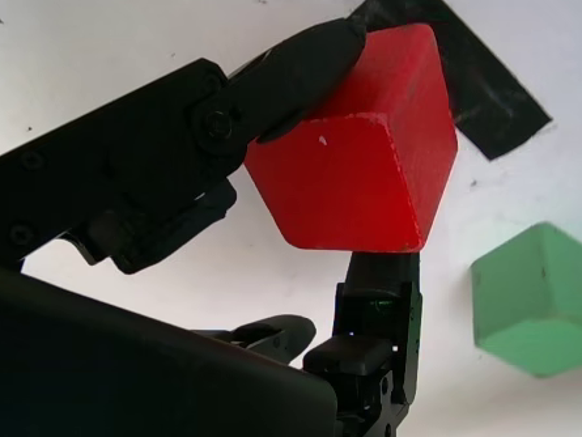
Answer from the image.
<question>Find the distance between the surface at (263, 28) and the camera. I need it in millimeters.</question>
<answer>It's about 195mm away.</answer>
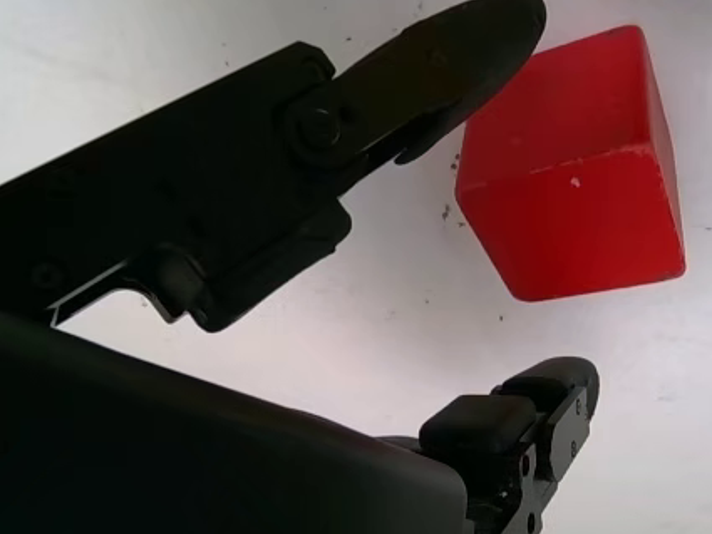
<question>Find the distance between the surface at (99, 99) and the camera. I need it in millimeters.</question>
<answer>It's about 232mm away.</answer>
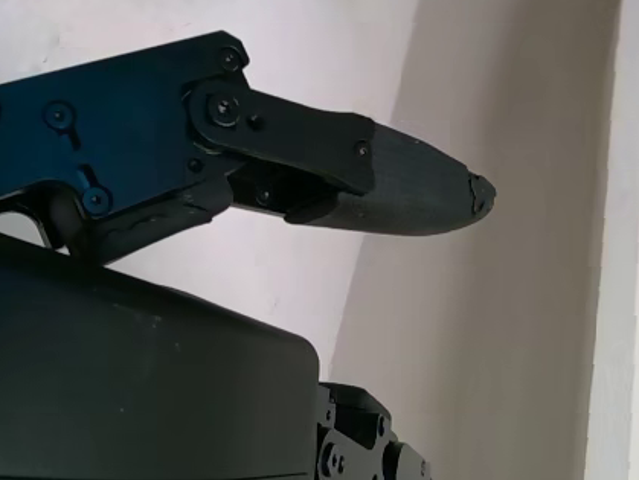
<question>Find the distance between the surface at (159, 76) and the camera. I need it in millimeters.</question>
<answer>It's about 87mm away.</answer>
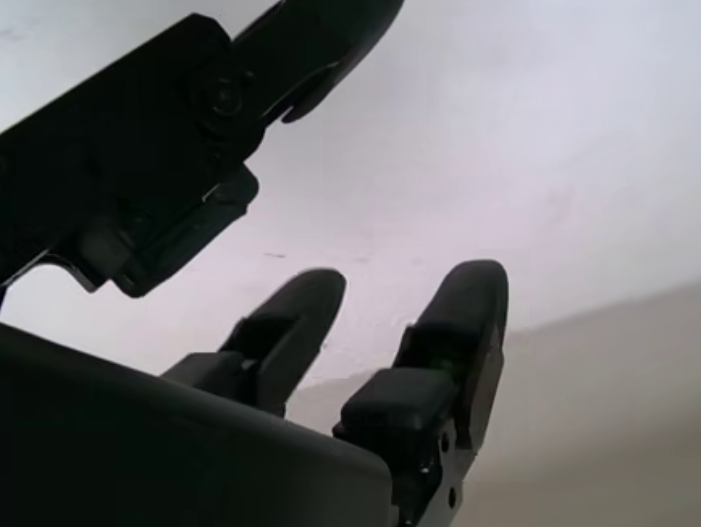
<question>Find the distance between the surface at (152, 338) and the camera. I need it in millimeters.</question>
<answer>It's about 495mm away.</answer>
